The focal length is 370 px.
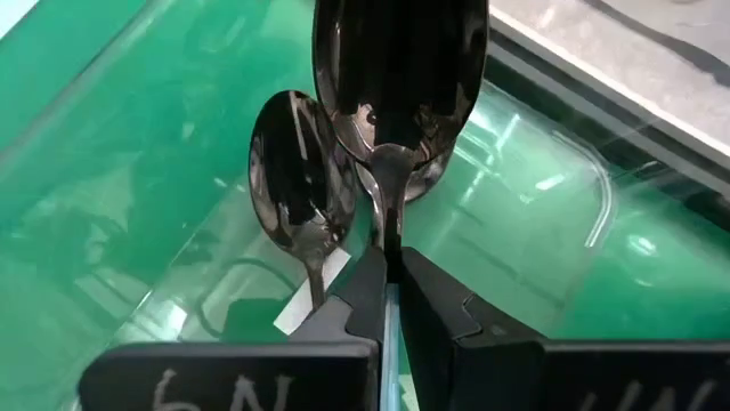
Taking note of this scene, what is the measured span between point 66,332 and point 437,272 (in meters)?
0.153

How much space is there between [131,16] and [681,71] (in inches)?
10.79

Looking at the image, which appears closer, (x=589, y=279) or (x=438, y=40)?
(x=438, y=40)

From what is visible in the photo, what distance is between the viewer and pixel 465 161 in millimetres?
170

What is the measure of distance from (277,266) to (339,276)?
2.7cm

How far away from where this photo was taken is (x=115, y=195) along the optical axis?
160 mm

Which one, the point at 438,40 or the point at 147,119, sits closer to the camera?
the point at 438,40

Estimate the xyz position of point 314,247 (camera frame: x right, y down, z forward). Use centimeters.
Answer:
(-1.8, 1.6, 13.8)

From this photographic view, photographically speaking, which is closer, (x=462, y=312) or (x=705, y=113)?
(x=462, y=312)

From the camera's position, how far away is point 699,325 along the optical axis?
16.0 cm

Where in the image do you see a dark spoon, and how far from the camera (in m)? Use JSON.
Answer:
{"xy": [398, 79], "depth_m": 0.094}

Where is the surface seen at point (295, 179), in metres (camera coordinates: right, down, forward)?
(-0.024, -0.008, 0.130)

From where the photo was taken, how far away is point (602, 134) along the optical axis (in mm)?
167

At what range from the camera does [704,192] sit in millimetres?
163

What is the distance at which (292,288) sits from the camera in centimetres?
15.4

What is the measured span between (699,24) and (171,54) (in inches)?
10.63

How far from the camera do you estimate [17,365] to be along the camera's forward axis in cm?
14.4

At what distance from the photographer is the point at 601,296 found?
0.161 meters
